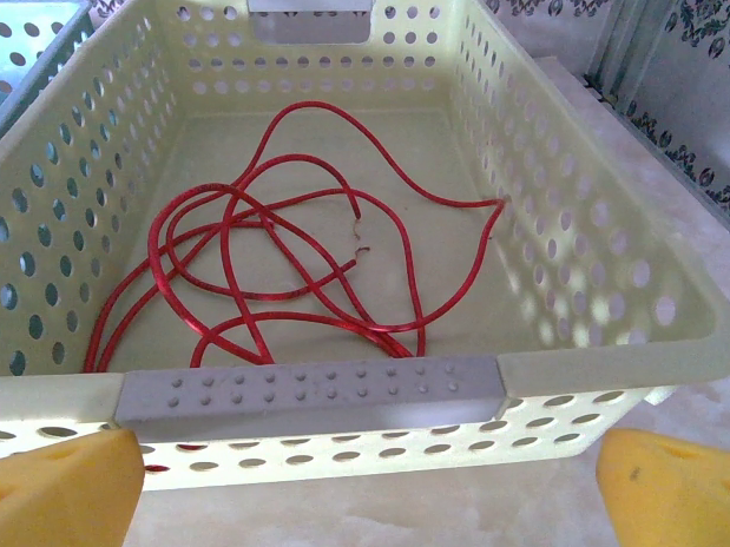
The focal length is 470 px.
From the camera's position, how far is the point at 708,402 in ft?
0.610

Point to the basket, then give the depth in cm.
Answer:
[310, 391], 10.5 cm

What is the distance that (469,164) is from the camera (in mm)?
289

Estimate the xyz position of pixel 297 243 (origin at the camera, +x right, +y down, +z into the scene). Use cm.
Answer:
(-3.5, -1.6, 24.1)

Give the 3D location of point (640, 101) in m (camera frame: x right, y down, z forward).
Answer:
(0.259, -0.161, 0.430)

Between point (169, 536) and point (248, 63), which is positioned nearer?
point (169, 536)

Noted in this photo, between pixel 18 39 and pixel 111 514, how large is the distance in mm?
293

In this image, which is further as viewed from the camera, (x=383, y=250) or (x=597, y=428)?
(x=383, y=250)

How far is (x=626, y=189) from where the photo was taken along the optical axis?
0.148 m

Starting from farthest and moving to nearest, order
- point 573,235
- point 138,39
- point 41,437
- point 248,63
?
point 248,63 → point 138,39 → point 573,235 → point 41,437

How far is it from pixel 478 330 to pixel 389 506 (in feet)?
0.275

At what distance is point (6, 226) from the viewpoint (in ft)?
0.501

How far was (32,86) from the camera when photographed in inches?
8.00

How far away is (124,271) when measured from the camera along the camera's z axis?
226 millimetres

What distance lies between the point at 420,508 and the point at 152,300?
147 millimetres

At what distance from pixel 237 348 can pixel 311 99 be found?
22.1cm

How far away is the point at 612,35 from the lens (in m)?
0.428

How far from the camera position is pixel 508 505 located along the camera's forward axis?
0.155 metres
